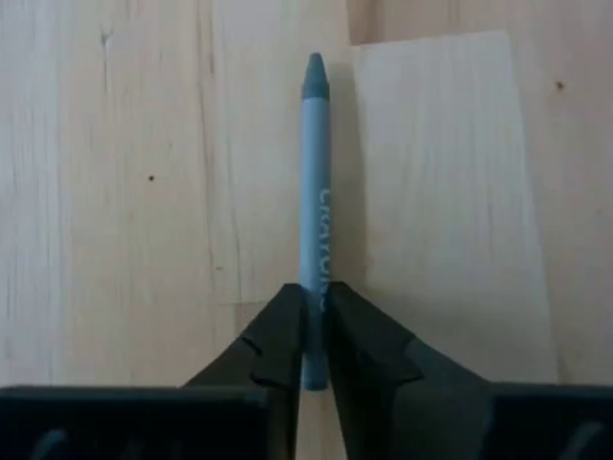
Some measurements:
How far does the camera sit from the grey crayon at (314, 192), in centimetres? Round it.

9

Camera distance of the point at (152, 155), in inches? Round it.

4

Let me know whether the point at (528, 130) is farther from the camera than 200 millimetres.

no

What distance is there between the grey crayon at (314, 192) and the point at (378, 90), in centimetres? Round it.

3

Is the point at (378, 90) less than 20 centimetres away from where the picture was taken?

yes

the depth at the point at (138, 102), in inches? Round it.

4

